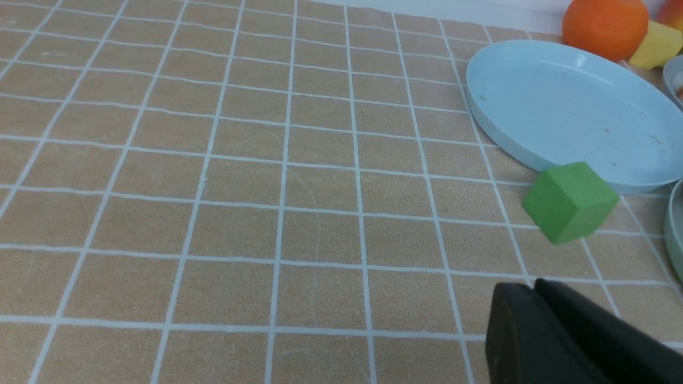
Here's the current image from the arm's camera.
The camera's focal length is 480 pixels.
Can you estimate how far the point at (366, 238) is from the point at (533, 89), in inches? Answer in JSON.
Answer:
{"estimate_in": 9.4}
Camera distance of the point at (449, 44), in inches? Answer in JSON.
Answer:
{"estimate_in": 18.0}
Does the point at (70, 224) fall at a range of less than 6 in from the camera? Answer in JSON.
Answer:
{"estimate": false}
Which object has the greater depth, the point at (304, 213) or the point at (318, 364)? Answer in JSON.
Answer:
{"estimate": "point at (304, 213)"}
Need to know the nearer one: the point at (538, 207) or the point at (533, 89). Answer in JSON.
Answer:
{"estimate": "point at (538, 207)"}
